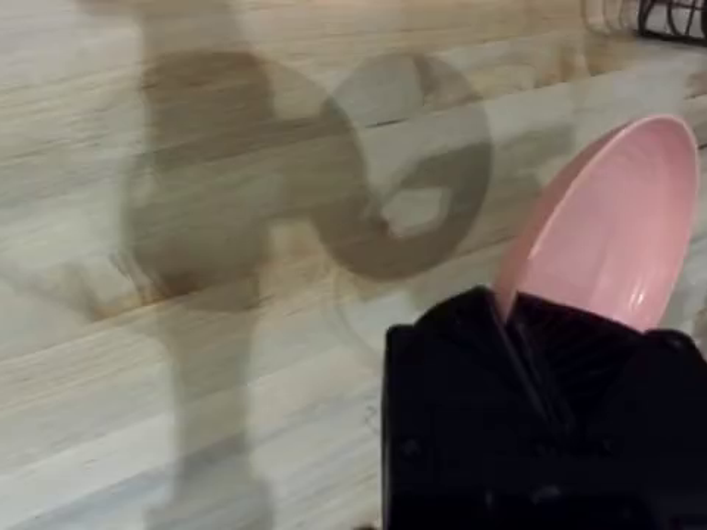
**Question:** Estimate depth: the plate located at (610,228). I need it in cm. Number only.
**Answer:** 23.1

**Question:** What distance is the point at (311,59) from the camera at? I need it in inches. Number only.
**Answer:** 15.4

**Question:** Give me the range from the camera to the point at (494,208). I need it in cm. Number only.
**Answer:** 50.3

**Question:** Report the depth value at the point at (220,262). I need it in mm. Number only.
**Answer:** 411

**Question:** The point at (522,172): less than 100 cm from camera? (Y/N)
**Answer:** Y

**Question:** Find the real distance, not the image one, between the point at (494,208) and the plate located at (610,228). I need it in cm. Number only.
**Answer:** 27.5

